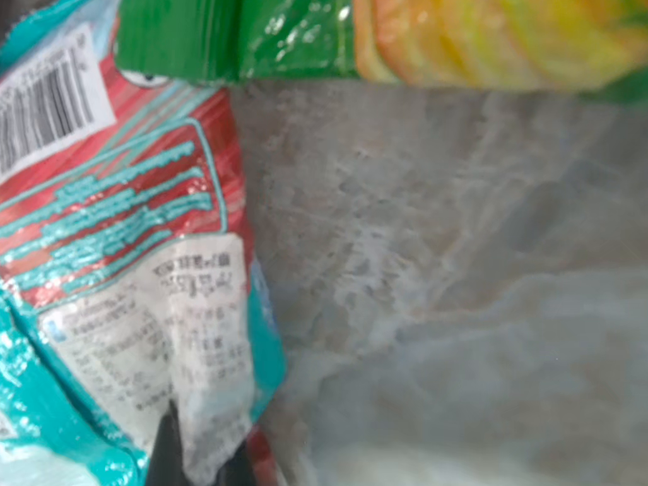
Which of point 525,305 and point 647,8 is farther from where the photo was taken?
point 525,305

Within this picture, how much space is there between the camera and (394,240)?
9.1 centimetres

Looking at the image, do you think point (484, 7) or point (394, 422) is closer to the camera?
point (484, 7)

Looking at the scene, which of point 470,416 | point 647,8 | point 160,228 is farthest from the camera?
point 470,416

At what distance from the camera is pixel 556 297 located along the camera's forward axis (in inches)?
3.49

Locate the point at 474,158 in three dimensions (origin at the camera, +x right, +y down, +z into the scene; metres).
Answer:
(0.025, -0.014, 0.083)

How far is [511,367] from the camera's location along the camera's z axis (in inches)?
3.74

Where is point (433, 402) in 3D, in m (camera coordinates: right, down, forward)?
(0.020, 0.030, 0.101)

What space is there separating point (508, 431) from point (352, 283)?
0.126ft

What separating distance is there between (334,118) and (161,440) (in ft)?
0.211

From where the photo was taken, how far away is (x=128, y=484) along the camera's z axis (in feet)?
0.301

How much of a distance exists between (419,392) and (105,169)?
77 millimetres

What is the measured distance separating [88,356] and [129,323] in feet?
0.036

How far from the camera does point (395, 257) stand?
0.303 ft

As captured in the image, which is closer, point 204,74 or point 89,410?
point 204,74

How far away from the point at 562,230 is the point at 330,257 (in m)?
0.039

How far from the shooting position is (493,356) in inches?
3.74

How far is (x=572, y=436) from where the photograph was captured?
3.81 inches

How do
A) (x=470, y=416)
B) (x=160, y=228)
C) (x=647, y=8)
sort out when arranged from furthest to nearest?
(x=470, y=416), (x=160, y=228), (x=647, y=8)

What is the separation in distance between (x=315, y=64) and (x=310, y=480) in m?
0.098

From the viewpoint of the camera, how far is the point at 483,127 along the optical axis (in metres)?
0.081

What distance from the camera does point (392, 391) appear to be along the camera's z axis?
10.3 centimetres

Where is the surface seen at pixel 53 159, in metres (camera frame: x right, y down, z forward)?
(-0.049, -0.014, 0.067)
